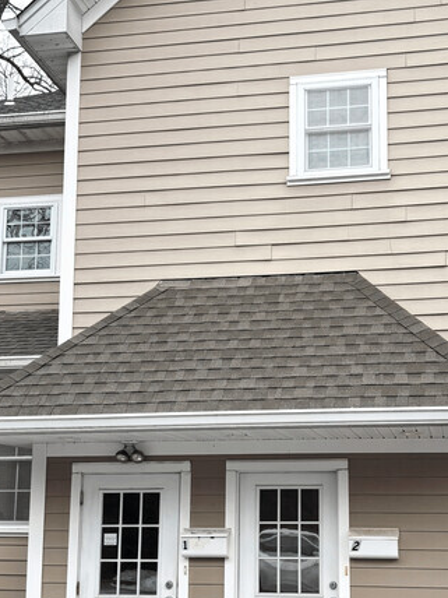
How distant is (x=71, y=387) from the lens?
703cm

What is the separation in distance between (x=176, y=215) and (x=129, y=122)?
1109 mm

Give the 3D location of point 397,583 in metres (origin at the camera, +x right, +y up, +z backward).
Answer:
(1.45, -2.38, -6.68)

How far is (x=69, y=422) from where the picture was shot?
21.8 feet

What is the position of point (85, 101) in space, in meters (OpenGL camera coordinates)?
(-1.38, 1.97, -8.83)

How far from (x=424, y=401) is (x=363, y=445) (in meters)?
1.08

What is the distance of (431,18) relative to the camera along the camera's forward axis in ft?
26.6

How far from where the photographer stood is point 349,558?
22.3ft

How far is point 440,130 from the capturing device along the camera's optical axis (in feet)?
25.8

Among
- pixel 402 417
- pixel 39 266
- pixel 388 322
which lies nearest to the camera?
pixel 402 417

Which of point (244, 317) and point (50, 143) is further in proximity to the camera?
point (50, 143)

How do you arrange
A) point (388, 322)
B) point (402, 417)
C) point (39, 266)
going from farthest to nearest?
1. point (39, 266)
2. point (388, 322)
3. point (402, 417)

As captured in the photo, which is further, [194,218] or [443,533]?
[194,218]

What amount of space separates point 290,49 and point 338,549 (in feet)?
15.8

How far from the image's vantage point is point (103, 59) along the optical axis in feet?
29.1

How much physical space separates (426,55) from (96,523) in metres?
5.34

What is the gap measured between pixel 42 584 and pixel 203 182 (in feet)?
13.4

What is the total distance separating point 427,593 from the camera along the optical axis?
6596 millimetres

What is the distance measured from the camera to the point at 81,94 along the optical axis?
29.1 feet

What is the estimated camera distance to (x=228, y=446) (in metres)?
7.22

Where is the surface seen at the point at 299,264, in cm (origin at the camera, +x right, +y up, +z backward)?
(72, 32, -795)

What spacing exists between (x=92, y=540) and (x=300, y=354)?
257 centimetres

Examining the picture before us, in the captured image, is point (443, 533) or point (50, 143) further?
point (50, 143)
